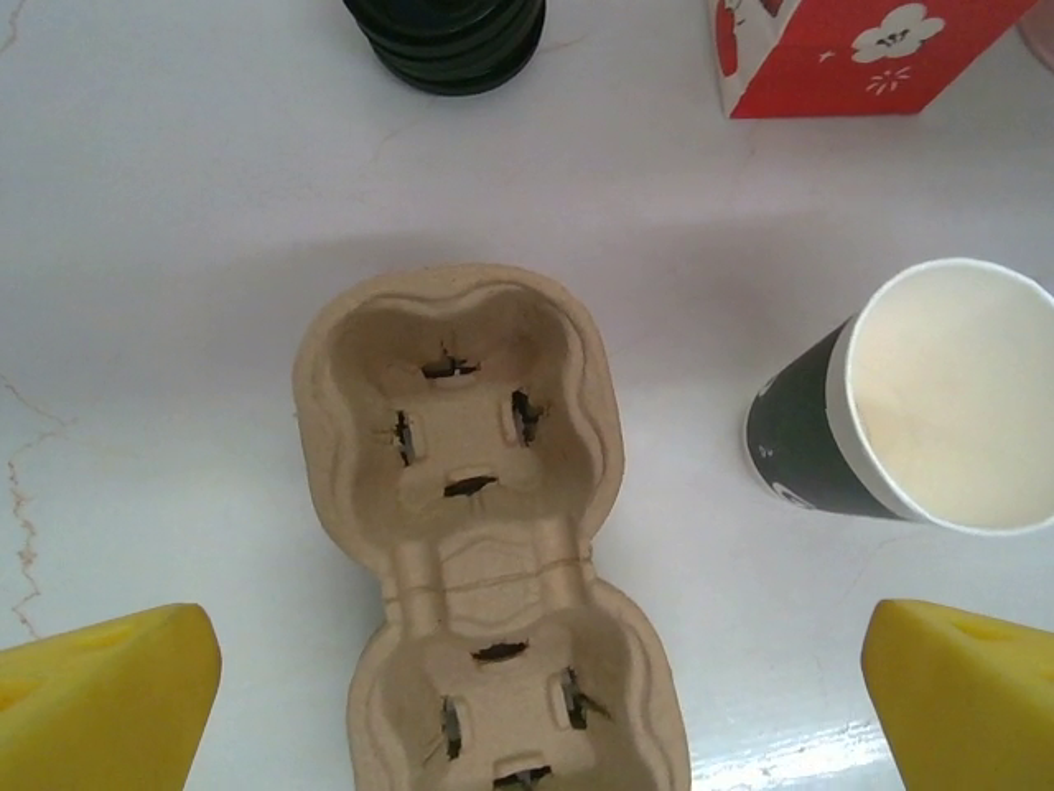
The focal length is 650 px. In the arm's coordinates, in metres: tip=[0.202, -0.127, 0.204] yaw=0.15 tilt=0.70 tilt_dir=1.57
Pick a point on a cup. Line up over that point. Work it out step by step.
Cup: pixel (964, 454)
Spot straight below the gripper: (492, 591)
Gap right in the picture: about 0.172 m
Gap up in the picture: about 0.045 m
Picture right, in the arm's axes = (cos(yaw), sin(yaw)) = (cos(0.15), sin(0.15)) = (0.989, 0.149)
Picture up, in the arm's axes = (-sin(yaw), cos(yaw)) = (-0.149, 0.989)
Move = gap right * picture right + gap up * picture up = 0.172 * (0.989, 0.149) + 0.045 * (-0.149, 0.989) = (0.163, 0.070) m
Goal = tip + move = (0.202, -0.127) + (0.163, 0.070) = (0.365, -0.057) m
Distance to move = sqrt(0.163^2 + 0.070^2) = 0.177 m
Lined up before the move (within 0.02 m)? 0.177 >= 0.02, so no
